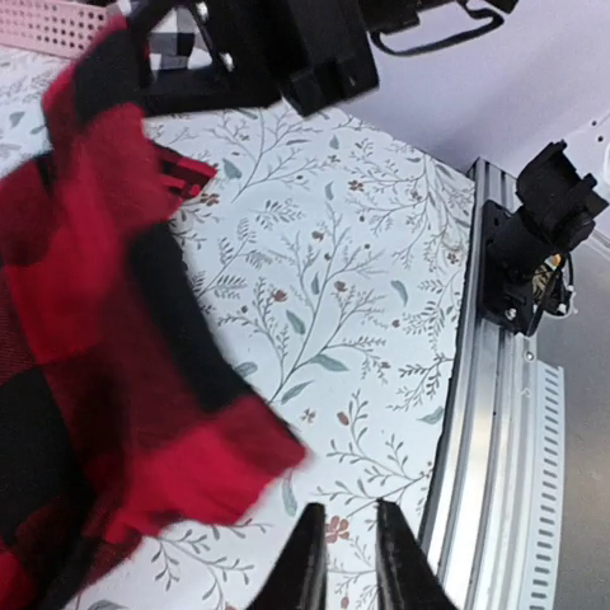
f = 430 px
> Estimate the distance from the camera to the white leaf-patterned table cloth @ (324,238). (Unit: m) A rough figure will do. Leave out the unit.
0.40
> Am I to the right of the white leaf-patterned table cloth, meaning I should slide left?
Yes.
